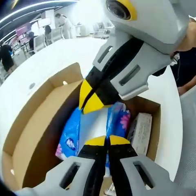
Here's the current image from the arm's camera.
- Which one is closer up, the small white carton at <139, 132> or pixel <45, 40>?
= small white carton at <139, 132>
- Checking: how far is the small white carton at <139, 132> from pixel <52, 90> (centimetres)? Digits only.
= 26.7
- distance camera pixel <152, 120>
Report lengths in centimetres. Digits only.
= 12.7
